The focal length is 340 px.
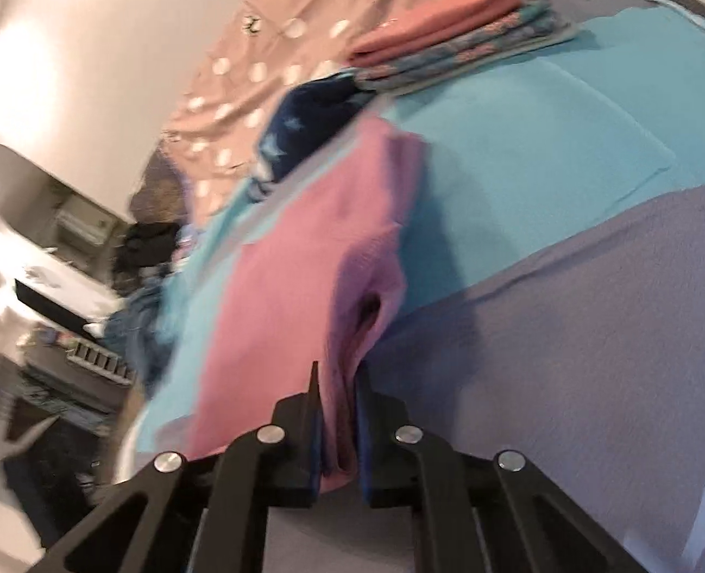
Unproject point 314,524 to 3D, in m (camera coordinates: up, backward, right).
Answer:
(-0.124, -0.142, -0.018)

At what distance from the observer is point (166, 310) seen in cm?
97.7

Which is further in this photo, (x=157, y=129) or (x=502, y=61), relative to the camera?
(x=157, y=129)

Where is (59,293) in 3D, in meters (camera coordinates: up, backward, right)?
(-0.078, -2.464, -3.022)

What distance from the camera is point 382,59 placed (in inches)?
10.60

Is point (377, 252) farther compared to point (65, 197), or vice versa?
point (65, 197)

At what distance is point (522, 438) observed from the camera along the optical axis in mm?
105

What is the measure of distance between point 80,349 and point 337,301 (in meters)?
4.629

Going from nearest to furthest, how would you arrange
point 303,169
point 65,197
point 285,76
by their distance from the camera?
point 303,169 < point 285,76 < point 65,197

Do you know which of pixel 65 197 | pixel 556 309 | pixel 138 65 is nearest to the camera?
pixel 556 309

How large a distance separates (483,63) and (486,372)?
0.277m

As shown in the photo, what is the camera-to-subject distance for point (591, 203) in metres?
0.127

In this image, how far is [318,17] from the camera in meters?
0.760

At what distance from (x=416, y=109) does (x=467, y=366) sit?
0.248 metres

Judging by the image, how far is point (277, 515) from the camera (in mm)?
161

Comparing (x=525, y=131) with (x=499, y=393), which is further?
(x=525, y=131)

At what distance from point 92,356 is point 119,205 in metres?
2.851

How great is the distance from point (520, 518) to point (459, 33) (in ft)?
1.121

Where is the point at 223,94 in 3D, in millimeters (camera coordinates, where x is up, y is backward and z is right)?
(693, -997, -458)

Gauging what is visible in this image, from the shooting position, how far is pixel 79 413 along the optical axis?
3162 millimetres

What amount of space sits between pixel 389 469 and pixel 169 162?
1519mm

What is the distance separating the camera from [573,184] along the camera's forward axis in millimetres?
139

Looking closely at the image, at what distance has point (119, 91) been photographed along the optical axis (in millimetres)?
1077
